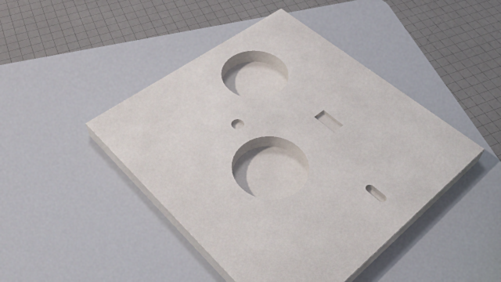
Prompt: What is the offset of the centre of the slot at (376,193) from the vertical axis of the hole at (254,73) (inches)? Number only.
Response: 5.2

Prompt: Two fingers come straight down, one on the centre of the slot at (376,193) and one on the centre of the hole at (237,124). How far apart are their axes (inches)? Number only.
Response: 4.2

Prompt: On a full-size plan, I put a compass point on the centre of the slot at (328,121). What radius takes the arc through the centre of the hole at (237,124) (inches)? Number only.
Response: 2.6

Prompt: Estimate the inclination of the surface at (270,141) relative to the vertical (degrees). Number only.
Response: 0

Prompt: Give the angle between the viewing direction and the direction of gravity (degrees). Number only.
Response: 38

